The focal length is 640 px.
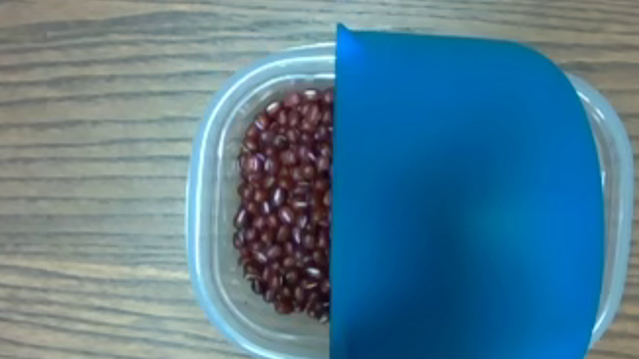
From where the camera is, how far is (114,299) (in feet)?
1.001

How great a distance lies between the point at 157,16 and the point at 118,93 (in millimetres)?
40

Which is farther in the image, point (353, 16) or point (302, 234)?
point (353, 16)

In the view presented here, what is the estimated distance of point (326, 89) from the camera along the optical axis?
0.828 ft

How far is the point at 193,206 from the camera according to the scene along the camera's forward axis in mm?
230

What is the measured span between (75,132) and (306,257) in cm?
13.1

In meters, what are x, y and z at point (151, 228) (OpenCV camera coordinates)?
(-0.078, 0.024, 0.304)

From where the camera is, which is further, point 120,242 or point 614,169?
point 120,242

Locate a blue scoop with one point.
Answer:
[469, 234]

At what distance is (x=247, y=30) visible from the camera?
0.300 metres

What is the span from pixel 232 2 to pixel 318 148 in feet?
0.305

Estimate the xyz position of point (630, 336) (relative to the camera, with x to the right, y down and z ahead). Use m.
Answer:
(0.152, 0.077, 0.297)

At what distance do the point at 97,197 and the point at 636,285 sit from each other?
10.27 inches

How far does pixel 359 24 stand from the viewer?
0.299 metres

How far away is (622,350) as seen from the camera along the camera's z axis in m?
0.297

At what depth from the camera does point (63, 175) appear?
0.305 meters

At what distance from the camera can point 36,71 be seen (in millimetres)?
304

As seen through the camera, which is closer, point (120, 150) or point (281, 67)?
point (281, 67)
